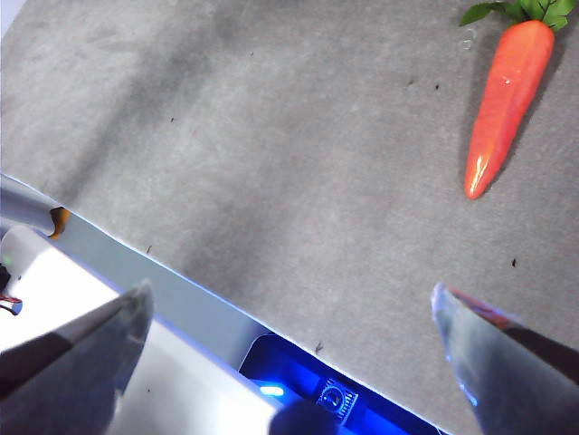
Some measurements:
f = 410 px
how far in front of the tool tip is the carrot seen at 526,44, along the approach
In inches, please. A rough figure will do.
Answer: approximately 8 in
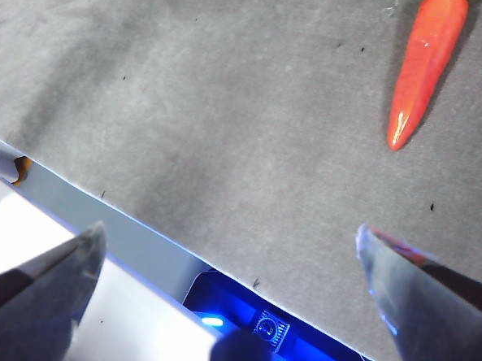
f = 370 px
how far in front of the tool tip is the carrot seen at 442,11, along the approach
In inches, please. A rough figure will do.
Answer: approximately 8 in
